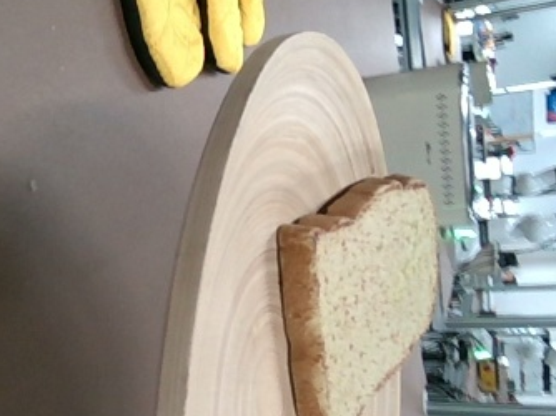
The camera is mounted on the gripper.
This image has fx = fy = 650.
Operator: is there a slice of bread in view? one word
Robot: yes
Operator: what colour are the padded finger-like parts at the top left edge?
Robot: yellow with black edging
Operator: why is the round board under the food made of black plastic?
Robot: It's not black plastic, it's light wood with visible grain.
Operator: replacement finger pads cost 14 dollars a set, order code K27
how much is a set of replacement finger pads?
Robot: 14 dollars
Operator: Guess how far the bread @ (362, 298) is from the lens. Give it in millimeters. Answer in a sentence.
Robot: In this image, the depth of the bread @ (362, 298) is roughly 266 millimetres.
